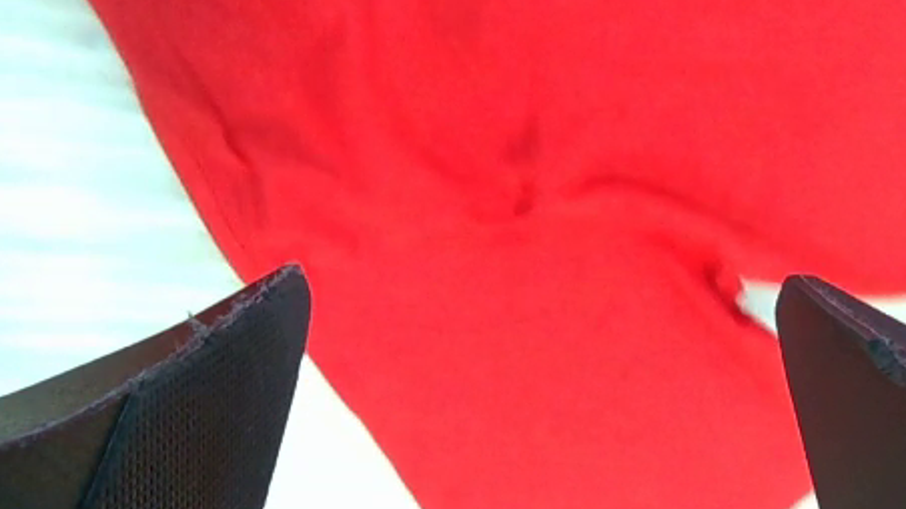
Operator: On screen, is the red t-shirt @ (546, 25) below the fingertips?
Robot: no
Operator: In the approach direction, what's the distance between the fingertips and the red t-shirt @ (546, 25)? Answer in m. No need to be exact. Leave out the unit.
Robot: 0.15
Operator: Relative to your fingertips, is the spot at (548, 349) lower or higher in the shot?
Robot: lower
